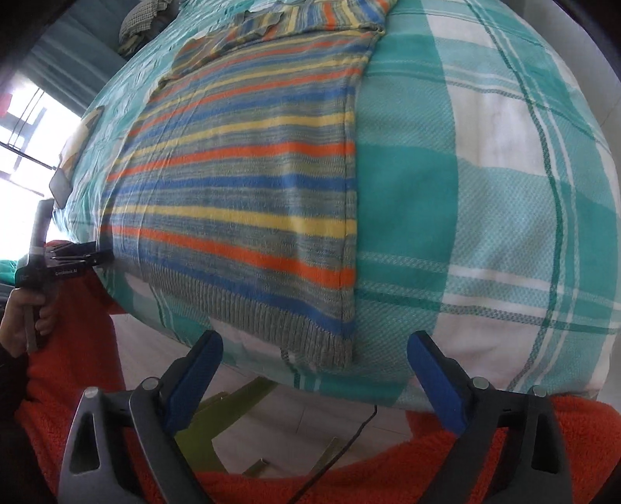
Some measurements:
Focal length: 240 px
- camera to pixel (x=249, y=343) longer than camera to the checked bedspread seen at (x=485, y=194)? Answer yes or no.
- Yes.
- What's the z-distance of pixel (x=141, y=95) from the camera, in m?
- About 0.309 metres.
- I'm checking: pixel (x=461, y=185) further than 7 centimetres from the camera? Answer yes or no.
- Yes.
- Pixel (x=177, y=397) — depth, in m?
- About 0.063 metres.
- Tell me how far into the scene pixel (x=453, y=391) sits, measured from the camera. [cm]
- About 6.3 centimetres.
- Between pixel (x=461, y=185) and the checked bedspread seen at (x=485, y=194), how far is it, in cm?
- About 1.7 centimetres.
